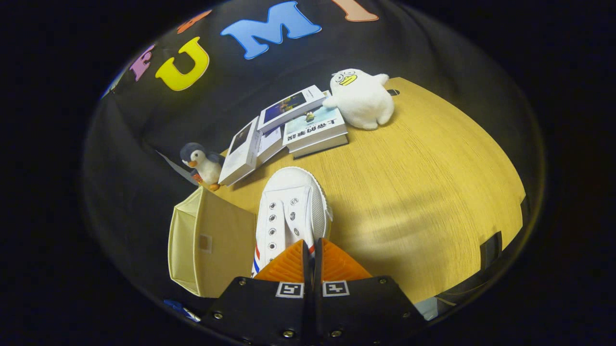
As the crow flies, the white duck plush located at <361, 99> to the small penguin plush located at <204, 164> is 578 millimeters.
Checking the wooden table located at <423, 192> against the white duck plush located at <361, 99>, the one with less depth is the wooden table.
From the camera's viewpoint, the closer of point <244, 117> and the beige fabric storage box located at <211, 242> is the beige fabric storage box located at <211, 242>.
The distance from the camera to the small penguin plush located at <204, 164> comes out to 501 millimeters.
The camera sees point <403, 184> at a depth of 281 millimeters.
Measured from the camera, point <435, 239> is 197 millimeters away.
